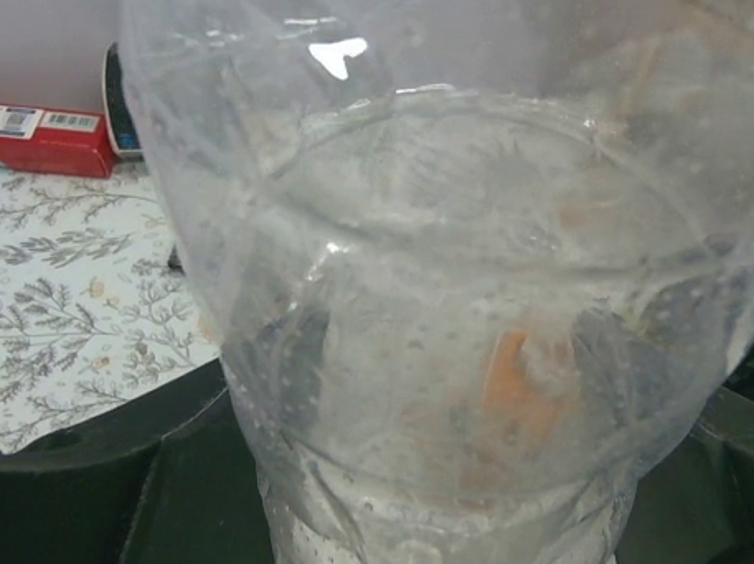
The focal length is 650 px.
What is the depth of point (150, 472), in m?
0.067
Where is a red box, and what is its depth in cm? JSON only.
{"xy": [18, 139], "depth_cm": 55.3}
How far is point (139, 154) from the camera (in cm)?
59.1
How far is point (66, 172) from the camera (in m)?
0.583
